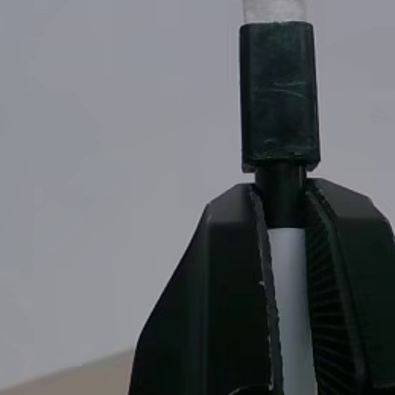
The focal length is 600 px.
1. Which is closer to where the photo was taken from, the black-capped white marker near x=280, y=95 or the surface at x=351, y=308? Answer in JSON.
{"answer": "surface at x=351, y=308"}
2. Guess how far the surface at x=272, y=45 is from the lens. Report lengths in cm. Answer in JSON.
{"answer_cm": 10.0}
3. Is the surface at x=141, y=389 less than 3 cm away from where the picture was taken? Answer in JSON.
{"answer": false}
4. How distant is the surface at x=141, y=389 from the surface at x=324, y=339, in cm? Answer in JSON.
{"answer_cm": 2.3}
